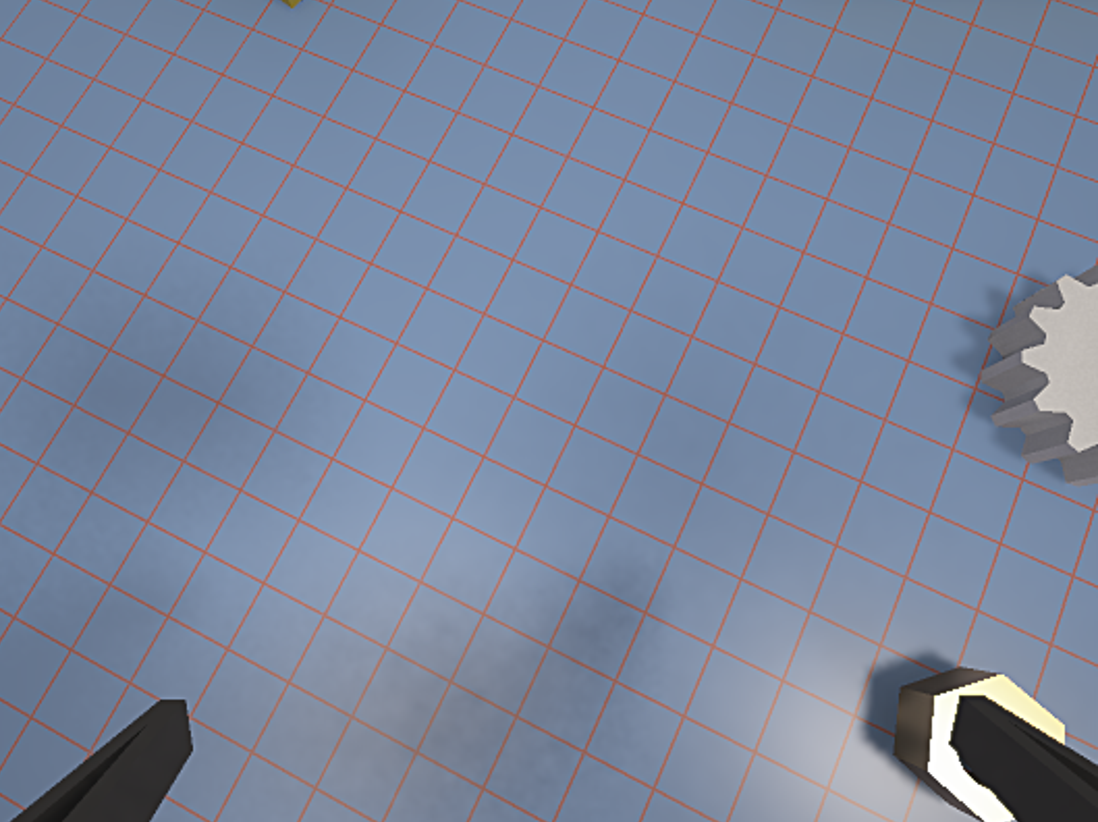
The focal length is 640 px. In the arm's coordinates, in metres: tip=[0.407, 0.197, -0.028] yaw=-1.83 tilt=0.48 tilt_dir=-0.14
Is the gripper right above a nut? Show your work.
Nut: at (932, 725)
Going straight down, the gripper lands at: (561, 664)
Error right in the picture ~ 0.076 m
Error up in the picture ~ -0.010 m
Picture right, in the arm's axes = (cos(yaw), sin(yaw)) = (cos(-1.83), sin(-1.83)) = (-0.256, -0.967)
Picture up, in the arm's axes = (-sin(yaw), cos(yaw)) = (0.967, -0.256)
Move = error right * picture right + error up * picture up = 0.076 * (-0.256, -0.967) + (-0.010) * (0.967, -0.256) = (-0.029, -0.071) m
Target = tip + move = (0.407, 0.197) + (-0.029, -0.071) = (0.378, 0.126) m
Length of the move = sqrt((-0.029)**2 + (-0.071)**2) = 0.077 m
Lined up (within 0.02 m)? 0.077 >= 0.02, so no
